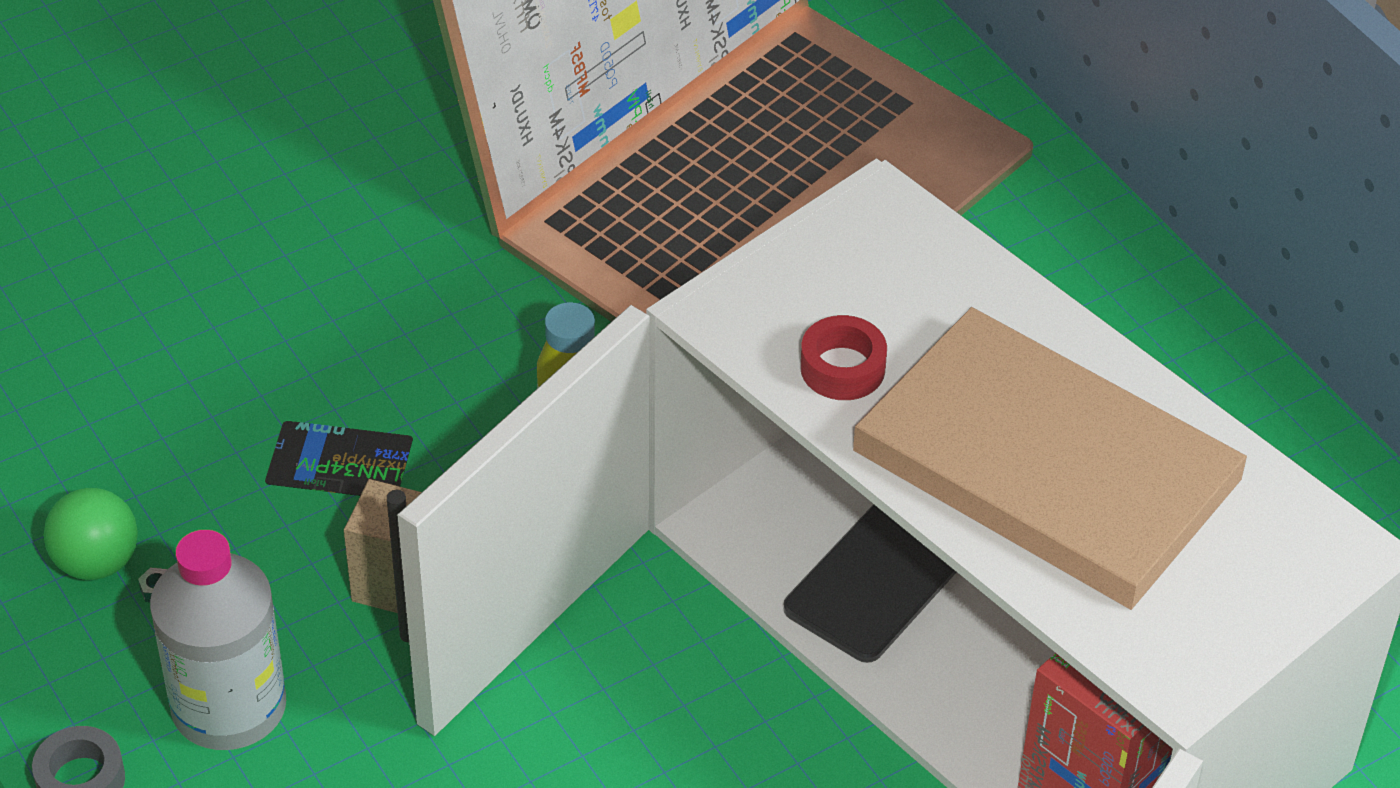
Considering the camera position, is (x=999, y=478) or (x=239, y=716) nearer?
(x=999, y=478)

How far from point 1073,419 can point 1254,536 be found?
11.8 centimetres

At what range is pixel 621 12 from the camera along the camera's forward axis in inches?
82.92

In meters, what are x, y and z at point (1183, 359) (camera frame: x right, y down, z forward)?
(0.321, -0.023, 2.044)

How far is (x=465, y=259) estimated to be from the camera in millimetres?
2095

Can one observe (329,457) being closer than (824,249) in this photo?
No

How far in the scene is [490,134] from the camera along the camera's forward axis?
6.731ft

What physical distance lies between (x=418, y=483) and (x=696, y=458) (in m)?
0.18

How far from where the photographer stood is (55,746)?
180.2 centimetres

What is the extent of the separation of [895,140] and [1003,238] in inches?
4.35

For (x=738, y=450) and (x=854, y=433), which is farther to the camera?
(x=738, y=450)

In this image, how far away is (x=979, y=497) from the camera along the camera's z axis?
1.67 meters

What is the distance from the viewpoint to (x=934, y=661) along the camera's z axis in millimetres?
1866

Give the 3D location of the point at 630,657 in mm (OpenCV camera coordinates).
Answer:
(-42, 161, 1875)

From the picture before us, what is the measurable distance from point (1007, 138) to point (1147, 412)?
0.49 meters

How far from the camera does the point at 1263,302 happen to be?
2059mm

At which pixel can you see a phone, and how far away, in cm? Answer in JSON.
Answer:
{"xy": [868, 587], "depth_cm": 189.3}

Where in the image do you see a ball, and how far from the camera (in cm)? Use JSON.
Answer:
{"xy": [90, 533], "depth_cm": 186.8}

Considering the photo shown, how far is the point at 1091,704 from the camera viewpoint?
169.7cm
